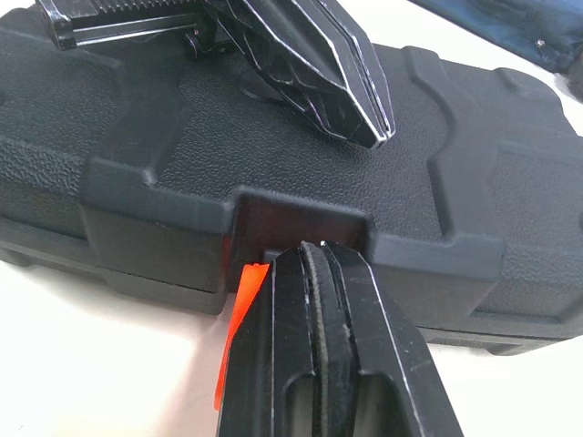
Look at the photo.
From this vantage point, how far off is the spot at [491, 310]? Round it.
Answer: 0.11m.
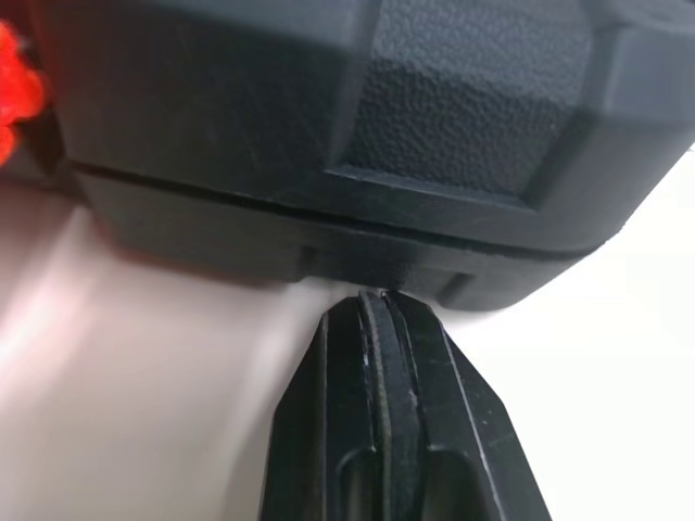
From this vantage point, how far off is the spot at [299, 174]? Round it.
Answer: 0.06m.
